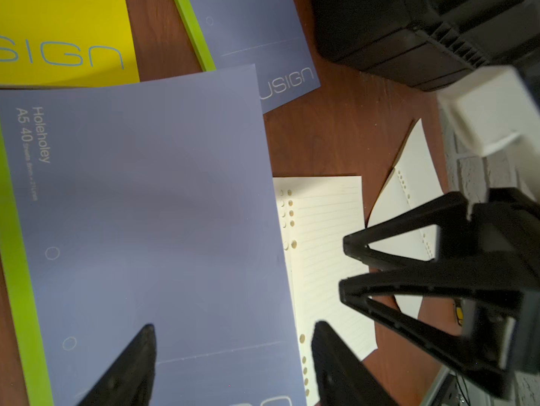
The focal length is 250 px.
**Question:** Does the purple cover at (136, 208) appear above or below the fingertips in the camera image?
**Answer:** above

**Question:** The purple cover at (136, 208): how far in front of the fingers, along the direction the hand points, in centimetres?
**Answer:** about 8.1 centimetres

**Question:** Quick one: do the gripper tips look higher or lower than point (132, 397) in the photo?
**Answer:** higher

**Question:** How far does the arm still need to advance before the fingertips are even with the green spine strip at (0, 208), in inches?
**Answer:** about 1.9 inches

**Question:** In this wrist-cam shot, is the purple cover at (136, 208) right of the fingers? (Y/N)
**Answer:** N

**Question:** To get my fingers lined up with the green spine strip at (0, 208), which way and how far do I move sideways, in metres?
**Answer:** 0.123 metres left

